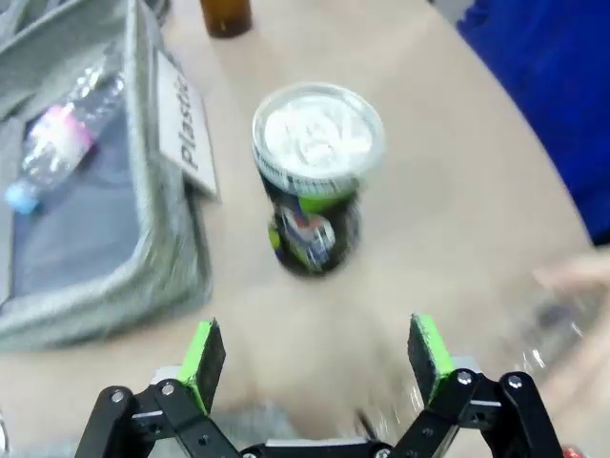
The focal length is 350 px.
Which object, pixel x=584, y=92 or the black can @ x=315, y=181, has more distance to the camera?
pixel x=584, y=92
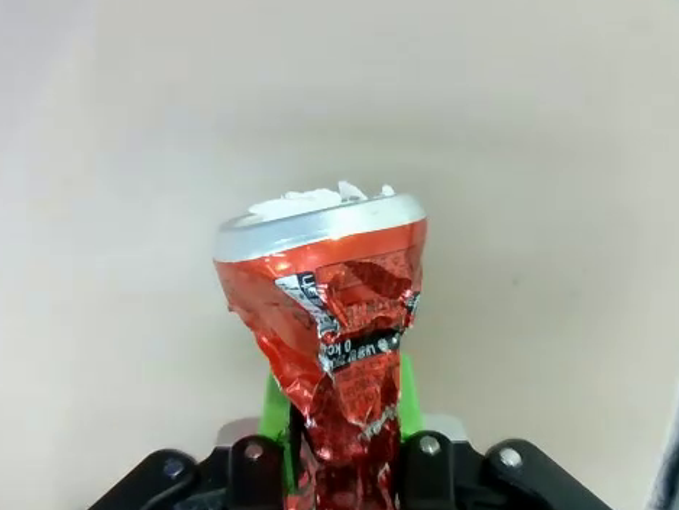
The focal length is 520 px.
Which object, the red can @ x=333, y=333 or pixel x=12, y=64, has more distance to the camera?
pixel x=12, y=64
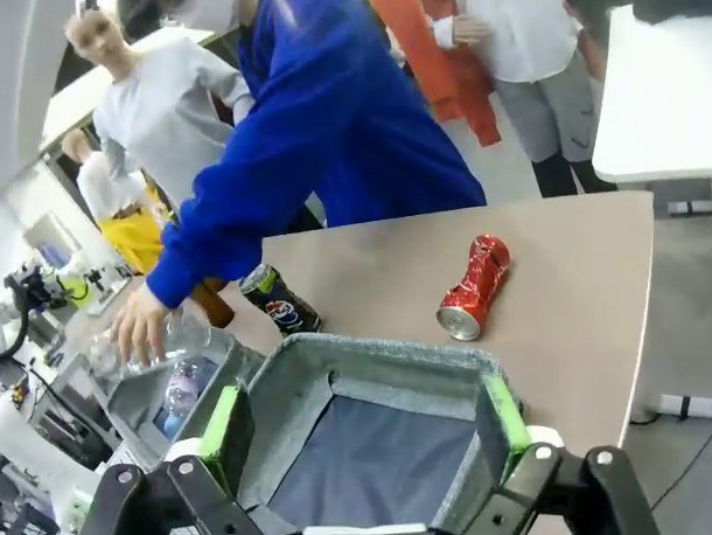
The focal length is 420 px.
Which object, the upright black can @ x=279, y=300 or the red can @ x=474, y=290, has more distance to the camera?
upright black can
